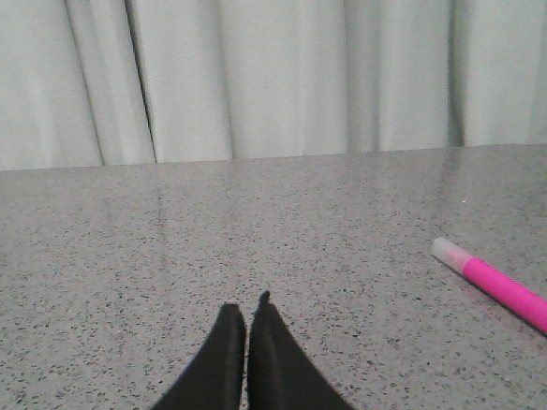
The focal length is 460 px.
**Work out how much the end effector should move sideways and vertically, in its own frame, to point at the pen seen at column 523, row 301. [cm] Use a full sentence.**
The in-plane displacement from the gripper axis to the pen seen at column 523, row 301 amounts to 15.9 cm right and 7.3 cm down.

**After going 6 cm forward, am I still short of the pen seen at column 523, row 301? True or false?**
True.

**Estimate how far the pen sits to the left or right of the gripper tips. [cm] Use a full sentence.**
The lateral offset of the pen from the gripper fingertips is 15.9 cm right.

